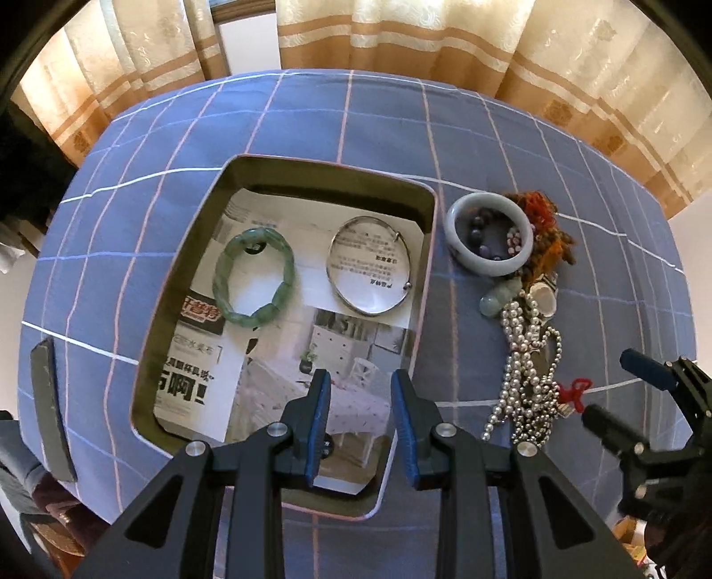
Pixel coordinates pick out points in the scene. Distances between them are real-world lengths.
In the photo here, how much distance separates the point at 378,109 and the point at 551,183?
0.215 meters

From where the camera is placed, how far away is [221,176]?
0.158 metres

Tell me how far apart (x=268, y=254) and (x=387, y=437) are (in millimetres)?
149

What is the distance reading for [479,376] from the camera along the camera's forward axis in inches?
6.83

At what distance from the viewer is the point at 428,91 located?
0.256 metres

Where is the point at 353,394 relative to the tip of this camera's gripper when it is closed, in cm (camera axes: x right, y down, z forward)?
(-0.3, 2.1, 3.5)

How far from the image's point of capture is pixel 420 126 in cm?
23.8

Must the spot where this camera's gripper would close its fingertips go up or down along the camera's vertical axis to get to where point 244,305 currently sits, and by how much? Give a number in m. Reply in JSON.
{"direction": "up", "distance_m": 0.036}

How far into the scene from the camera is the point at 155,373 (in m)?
0.137

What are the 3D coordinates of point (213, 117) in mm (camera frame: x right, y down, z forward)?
(-169, -220, 229)

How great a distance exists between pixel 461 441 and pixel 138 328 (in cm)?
22.7

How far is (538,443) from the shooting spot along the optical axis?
15.8 cm

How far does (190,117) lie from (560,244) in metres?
0.422

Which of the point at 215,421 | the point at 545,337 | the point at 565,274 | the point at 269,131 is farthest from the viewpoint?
the point at 269,131

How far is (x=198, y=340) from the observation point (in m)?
0.163

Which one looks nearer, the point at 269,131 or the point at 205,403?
the point at 205,403

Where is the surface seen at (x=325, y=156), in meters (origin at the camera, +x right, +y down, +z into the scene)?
(-0.029, -0.133, 0.216)

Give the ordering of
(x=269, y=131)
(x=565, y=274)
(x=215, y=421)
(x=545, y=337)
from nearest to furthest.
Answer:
(x=215, y=421) → (x=545, y=337) → (x=565, y=274) → (x=269, y=131)

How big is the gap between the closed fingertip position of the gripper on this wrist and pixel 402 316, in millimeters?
65

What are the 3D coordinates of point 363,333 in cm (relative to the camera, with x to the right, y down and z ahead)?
(0.3, 1.7, 17.7)

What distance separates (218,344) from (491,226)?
231 millimetres

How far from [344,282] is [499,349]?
12.3 centimetres

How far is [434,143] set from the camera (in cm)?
23.2

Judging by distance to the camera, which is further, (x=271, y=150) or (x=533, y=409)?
(x=271, y=150)

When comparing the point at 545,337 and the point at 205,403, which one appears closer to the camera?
the point at 205,403

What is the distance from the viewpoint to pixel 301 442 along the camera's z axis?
0.074 m

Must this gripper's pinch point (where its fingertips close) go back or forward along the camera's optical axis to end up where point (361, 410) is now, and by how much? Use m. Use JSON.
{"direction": "forward", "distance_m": 0.033}
